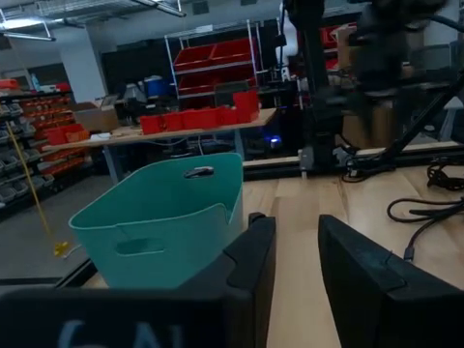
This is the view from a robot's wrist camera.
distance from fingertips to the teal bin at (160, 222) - 9.3 in
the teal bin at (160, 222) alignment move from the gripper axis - left: 4.8 in; down: 3.6 in
